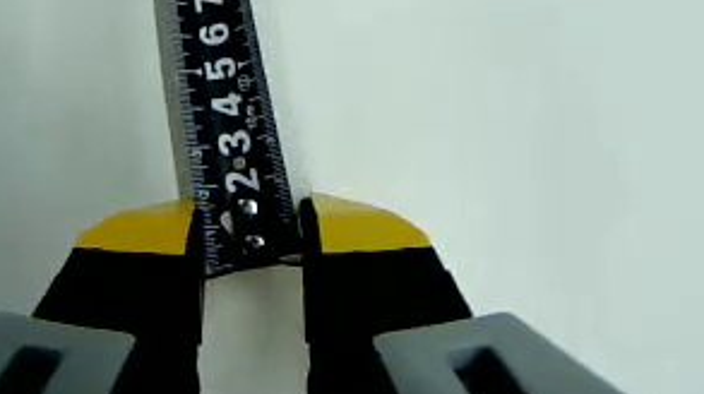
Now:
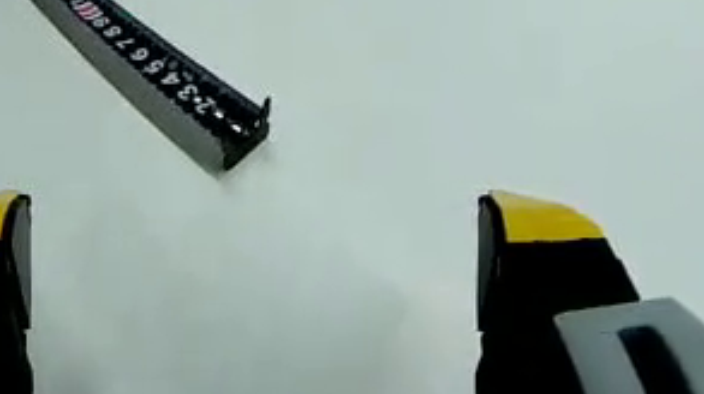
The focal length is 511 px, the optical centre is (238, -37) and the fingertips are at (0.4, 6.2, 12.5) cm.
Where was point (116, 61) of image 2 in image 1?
[173, 24]
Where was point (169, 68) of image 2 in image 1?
[236, 84]
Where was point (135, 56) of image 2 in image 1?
[206, 34]
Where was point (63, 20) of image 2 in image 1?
out of view
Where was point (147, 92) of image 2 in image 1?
[179, 99]
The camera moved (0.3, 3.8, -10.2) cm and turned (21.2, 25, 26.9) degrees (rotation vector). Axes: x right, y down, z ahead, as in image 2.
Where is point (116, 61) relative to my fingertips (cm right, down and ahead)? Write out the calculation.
In image 1: (173, 24)
Lens distortion: small
With the camera's turn undone = (173, 24) rotated by (-21.2, -25, -26.9) degrees = (-4, 355)
Disparity in y = 355 − 61 = 294 px
Pixels from centre = 355 − (-37) = 392 px
Depth = (focal length × move down − pixels from centre × move ahead) / disparity = (511 × 3.8 − 392 × (-10.2)) / 294 = (1941.8 − (-3998.4)) / 294 = 5940.2 / 294 = 20.2 cm
Right of the camera ≈ -5.0 cm
Down from the camera ≈ 4.0 cm
From the fingertips = (right, down, depth) − fingertips = (-5.0, 4.0, 20.2) − (0.4, 6.2, 12.5) = (-5.4, -2.2, 7.7) cm
Between the fingers? no
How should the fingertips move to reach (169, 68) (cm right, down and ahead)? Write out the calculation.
In image 1: (236, 84)
Lens distortion: small
With the camera's turn undone = (236, 84) rotated by (-21.2, -25, -26.9) degrees = (109, 375)
Disparity in y = 375 − 68 = 307 px
Pixels from centre = 375 − (-37) = 412 px
Depth = (focal length × move down − pixels from centre × move ahead) / disparity = (511 × 3.8 − 412 × (-10.2)) / 307 = (1941.8 − (-4202.4)) / 307 = 6144.2 / 307 = 20.0 cm
Right of the camera = (x − centre x) × depth / focal length = (169 − 238) × 20.0 / 511 = -2.7 cm
Down from the camera = (y − centre y) × depth / focal length = (68 − (-37)) × 20.0 / 511 = 4.1 cm
From the fingertips = (right, down, depth) − fingertips = (-2.7, 4.1, 20.0) − (0.4, 6.2, 12.5) = (-3.1, -2.1, 7.5) cm
Between the fingers? no
